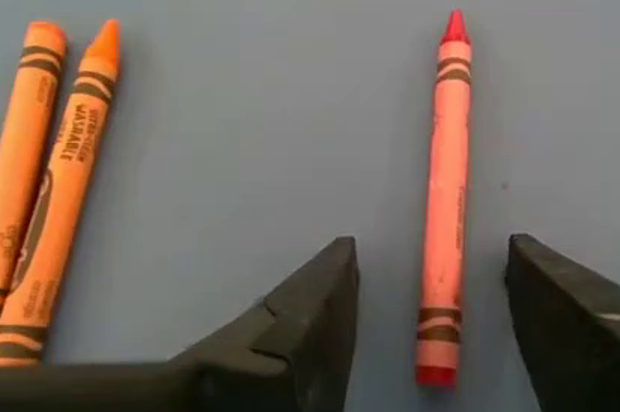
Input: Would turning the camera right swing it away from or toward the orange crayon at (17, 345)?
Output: away from
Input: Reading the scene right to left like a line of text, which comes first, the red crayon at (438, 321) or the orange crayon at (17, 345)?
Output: the red crayon
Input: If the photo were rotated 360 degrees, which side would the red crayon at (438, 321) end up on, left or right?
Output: right
